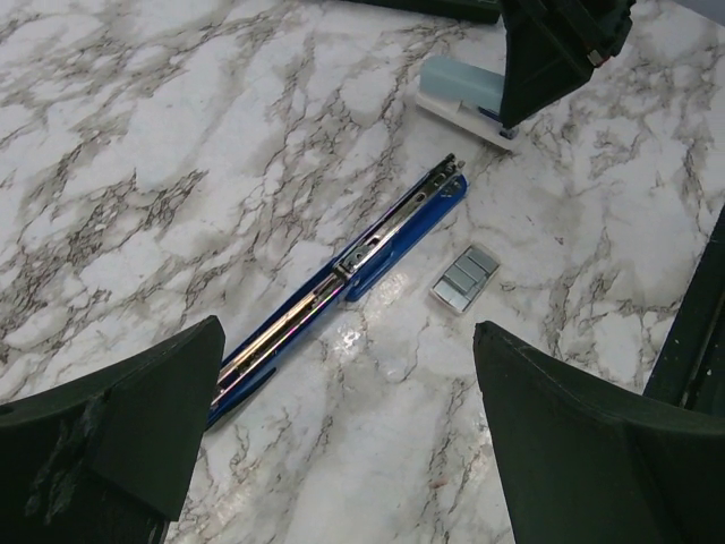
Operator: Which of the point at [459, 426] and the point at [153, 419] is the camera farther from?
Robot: The point at [459, 426] is further.
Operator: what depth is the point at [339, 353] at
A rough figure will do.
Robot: I'd say 31cm.
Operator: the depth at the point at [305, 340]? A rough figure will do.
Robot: 32cm, roughly.
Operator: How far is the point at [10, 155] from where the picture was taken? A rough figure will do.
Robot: Around 35cm.
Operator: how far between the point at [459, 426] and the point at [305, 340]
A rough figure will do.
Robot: Straight line: 12cm.
